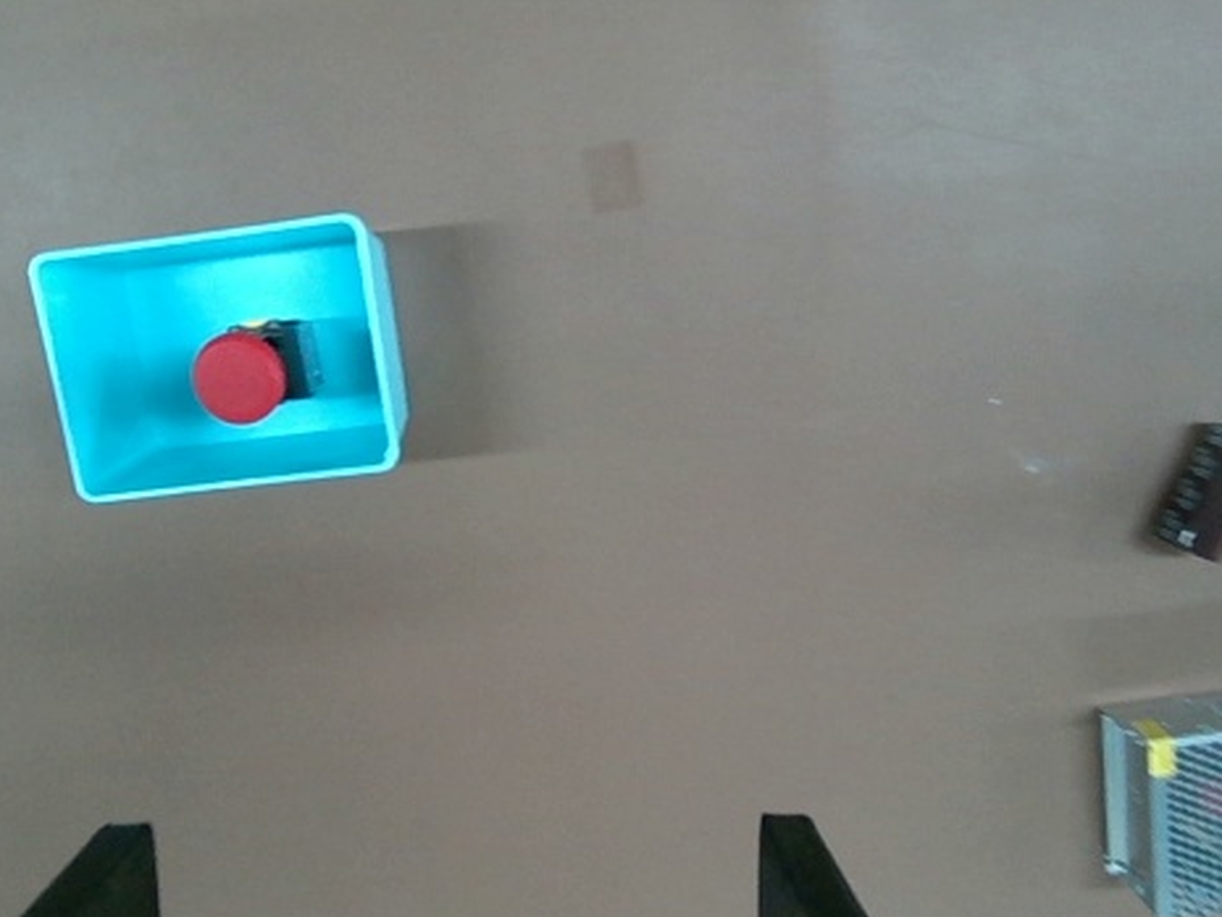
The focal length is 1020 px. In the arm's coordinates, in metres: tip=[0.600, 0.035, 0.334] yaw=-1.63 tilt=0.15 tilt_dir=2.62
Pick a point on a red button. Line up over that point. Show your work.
Red button: pixel (237, 369)
Where the gripper would land: (553, 430)
Offset right in the picture ≈ -0.127 m
Offset up in the picture ≈ 0.042 m
Picture right, in the arm's axes = (cos(yaw), sin(yaw)) = (cos(-1.63), sin(-1.63)) = (-0.059, -0.998)
Picture up, in the arm's axes = (-sin(yaw), cos(yaw)) = (0.998, -0.059)
Move = offset right × picture right + offset up × picture up = -0.127 × (-0.059, -0.998) + 0.042 × (0.998, -0.059) = (0.049, 0.124) m
Target = tip + move = (0.600, 0.035) + (0.049, 0.124) = (0.649, 0.159) m
Distance to move = √(0.049² + 0.124²) = 0.133 m
Lined up to begin with (within 0.02 m)? 0.133 ≥ 0.02, so no
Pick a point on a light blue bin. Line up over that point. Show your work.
Light blue bin: pixel (127, 313)
Where the gripper would land: (553, 430)
Offset right in the picture ≈ -0.205 m
Offset up in the picture ≈ 0.060 m
Picture right, in the arm's axes = (cos(yaw), sin(yaw)) = (cos(-1.63), sin(-1.63)) = (-0.059, -0.998)
Picture up, in the arm's axes = (-sin(yaw), cos(yaw)) = (0.998, -0.059)
Move = offset right × picture right + offset up × picture up = -0.205 × (-0.059, -0.998) + 0.060 × (0.998, -0.059) = (0.072, 0.201) m
Target = tip + move = (0.600, 0.035) + (0.072, 0.201) = (0.672, 0.236) m
Distance to move = √(0.072² + 0.201²) = 0.214 m
Lined up to begin with (within 0.02 m)? 0.214 ≥ 0.02, so no
